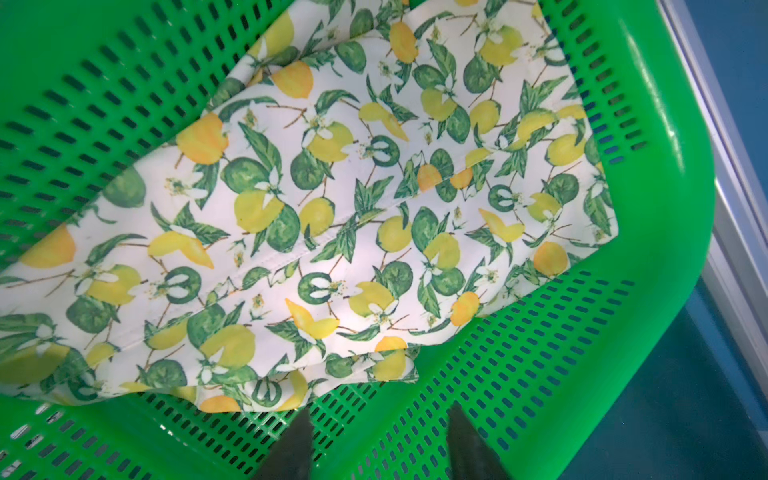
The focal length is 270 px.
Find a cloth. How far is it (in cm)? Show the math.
Position in the image: (388, 189)
Edges: (207, 112), (398, 379)
Apparent size = √((398 − 207)² + (379 − 112)²) = 328 px
Actual size ≈ 18.9 cm
Depth = focal length × actual size ÷ apparent size = 270 × 18.9 ÷ 328 = 15.6 cm
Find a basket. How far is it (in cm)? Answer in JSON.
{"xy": [105, 84], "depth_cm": 12.4}
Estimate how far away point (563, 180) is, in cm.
18.5
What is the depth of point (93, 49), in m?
0.113
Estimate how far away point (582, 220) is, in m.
0.188
